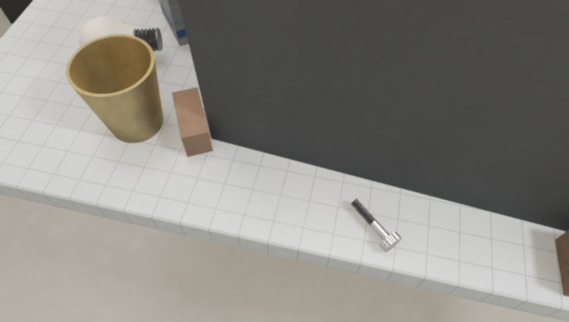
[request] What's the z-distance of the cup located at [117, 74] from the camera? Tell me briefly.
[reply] That's 42.9 cm.
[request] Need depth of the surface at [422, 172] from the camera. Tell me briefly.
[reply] Roughly 37.8 cm.
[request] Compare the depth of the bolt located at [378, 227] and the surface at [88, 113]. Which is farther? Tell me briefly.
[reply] That's the surface at [88, 113].
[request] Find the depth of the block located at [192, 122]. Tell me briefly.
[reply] I'd estimate 41.1 cm.
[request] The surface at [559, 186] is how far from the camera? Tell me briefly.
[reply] That's 33.9 cm.
